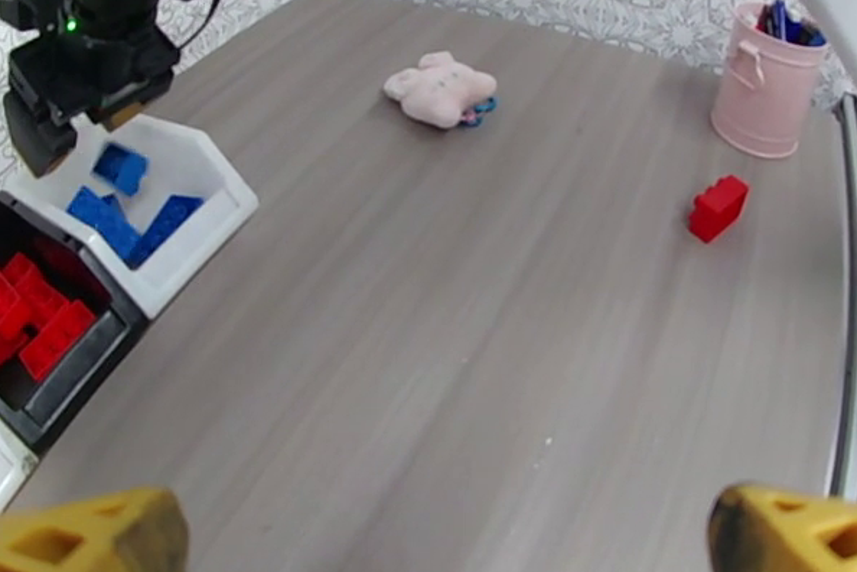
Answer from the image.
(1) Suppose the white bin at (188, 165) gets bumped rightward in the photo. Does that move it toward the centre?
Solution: yes
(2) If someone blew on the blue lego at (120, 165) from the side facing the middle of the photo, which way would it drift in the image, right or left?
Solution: left
